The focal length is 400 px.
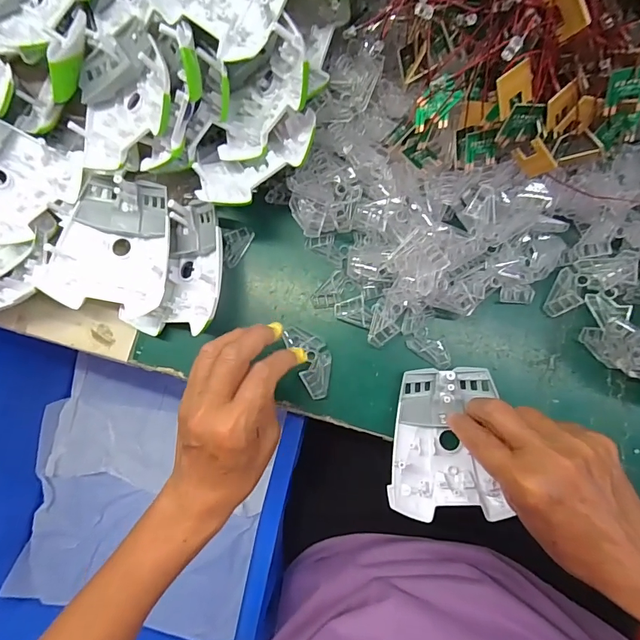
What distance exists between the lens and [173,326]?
1.156 ft

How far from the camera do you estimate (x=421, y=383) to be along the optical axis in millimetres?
326

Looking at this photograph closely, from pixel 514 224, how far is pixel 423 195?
0.08 m

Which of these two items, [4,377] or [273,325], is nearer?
[273,325]

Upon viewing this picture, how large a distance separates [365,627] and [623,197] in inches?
15.46

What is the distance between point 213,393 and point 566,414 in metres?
0.27

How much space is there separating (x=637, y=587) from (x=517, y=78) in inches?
11.81

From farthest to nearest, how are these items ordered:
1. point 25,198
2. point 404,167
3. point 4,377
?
1. point 4,377
2. point 25,198
3. point 404,167

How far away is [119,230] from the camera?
33.7 centimetres

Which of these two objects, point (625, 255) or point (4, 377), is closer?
point (625, 255)

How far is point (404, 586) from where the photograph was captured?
0.36m

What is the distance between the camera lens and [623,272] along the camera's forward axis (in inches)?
12.18

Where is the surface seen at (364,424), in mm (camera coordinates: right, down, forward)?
(37, 86, 332)

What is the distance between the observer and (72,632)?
266mm

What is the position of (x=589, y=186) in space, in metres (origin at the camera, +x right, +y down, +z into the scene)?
(0.208, -0.103, 0.310)

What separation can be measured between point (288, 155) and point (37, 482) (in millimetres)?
755

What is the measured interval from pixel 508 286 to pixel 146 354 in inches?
12.25

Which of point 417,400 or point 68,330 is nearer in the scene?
point 417,400

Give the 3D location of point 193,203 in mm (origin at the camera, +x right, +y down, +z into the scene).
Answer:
(-107, -98, 339)

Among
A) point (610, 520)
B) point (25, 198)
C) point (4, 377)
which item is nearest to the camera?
point (610, 520)

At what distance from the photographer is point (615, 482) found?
0.24 metres

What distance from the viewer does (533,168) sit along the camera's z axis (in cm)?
29.4

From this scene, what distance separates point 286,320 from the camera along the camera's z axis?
1.140 feet
